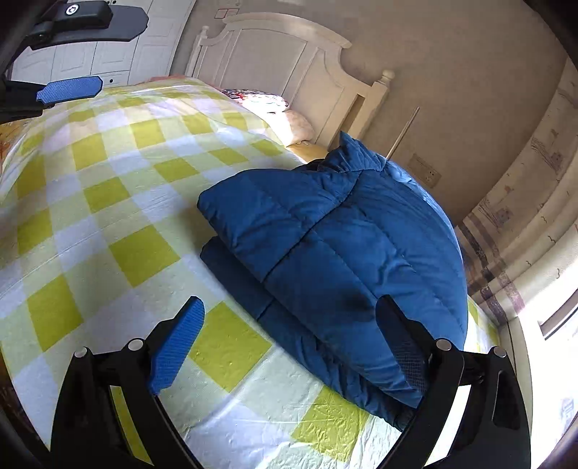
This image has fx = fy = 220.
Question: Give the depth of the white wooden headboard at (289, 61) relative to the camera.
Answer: Around 95.2 centimeters

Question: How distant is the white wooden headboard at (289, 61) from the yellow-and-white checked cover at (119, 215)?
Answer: Around 125.0 centimeters

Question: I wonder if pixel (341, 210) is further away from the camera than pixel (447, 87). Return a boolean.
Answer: False

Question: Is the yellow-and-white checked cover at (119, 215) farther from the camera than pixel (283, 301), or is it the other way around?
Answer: The yellow-and-white checked cover at (119, 215)

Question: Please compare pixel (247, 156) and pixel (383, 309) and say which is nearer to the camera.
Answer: Pixel (383, 309)

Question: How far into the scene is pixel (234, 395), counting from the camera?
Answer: Around 12.3 centimeters

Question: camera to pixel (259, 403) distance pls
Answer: Around 12.5 centimeters

